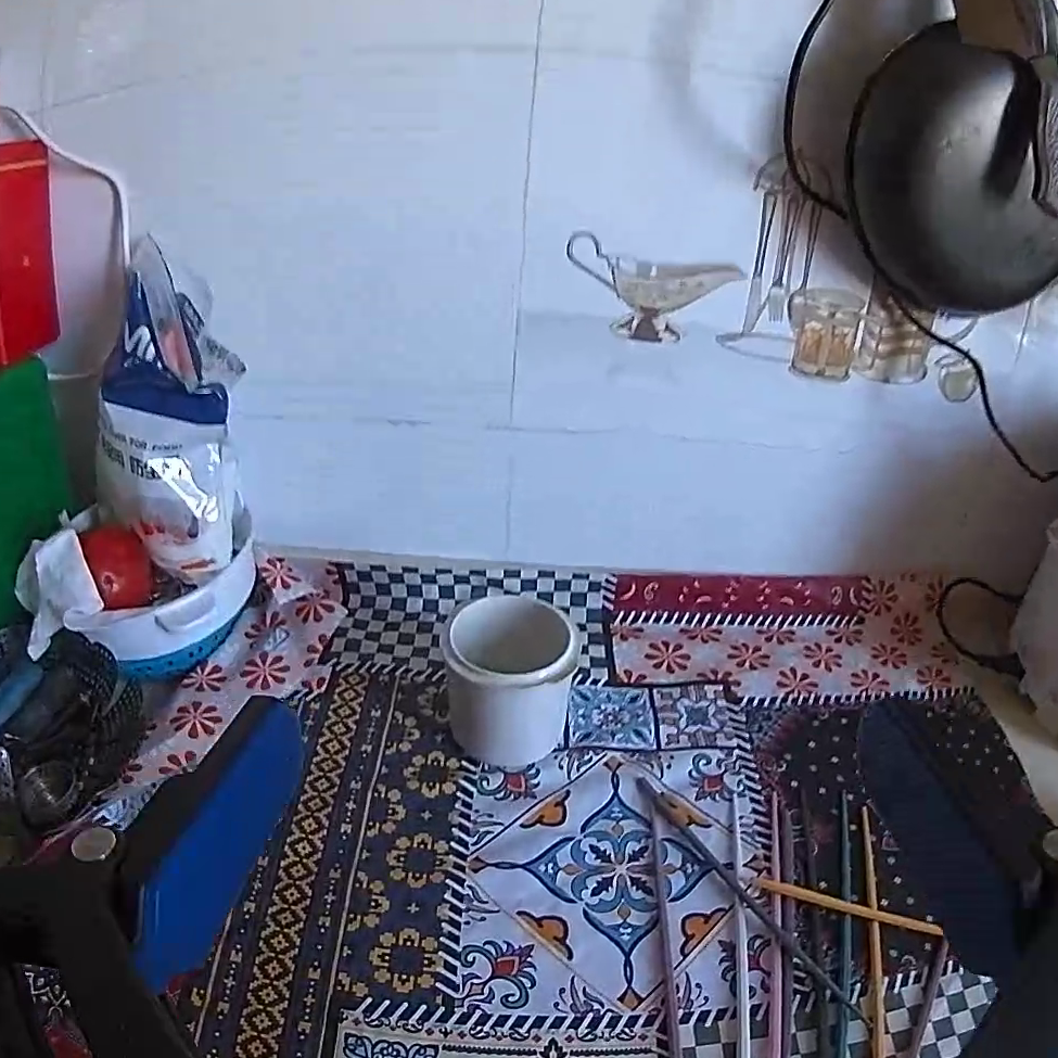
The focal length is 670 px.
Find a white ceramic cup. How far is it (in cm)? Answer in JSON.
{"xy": [511, 678], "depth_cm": 39.9}
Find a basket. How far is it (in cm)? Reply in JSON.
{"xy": [37, 738], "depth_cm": 32.0}
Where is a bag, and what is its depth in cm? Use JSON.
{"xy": [173, 434], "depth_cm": 38.8}
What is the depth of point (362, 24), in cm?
36.3
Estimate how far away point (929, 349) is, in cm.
49.9
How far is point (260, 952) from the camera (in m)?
0.290
